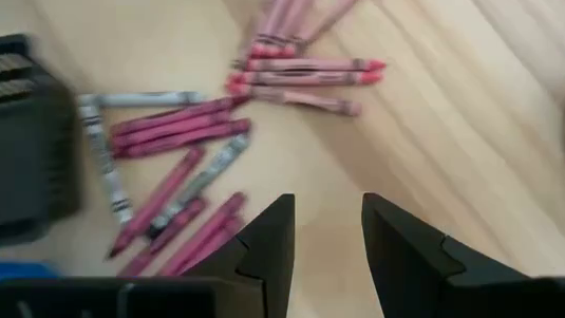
- Moving the grey crayon located at <92, 119> which way, right or left, would make it less off-centre in the picture?
Options: left | right
- right
- Reading the picture as a north-up map, is the thin crayon located at <134, 229> further north than the grey crayon located at <92, 119>?
Options: no | yes
- no
- Suppose the thin crayon located at <134, 229> and a cup placed at the exact middle of the image trade positions. Which way does the thin crayon located at <134, 229> travel, right or left?
Options: left | right
- right
- From the camera's view, which way would the grey-silver crayon located at <223, 160> have to be slid to move it toward the gripper, left or right?
Options: left | right
- right
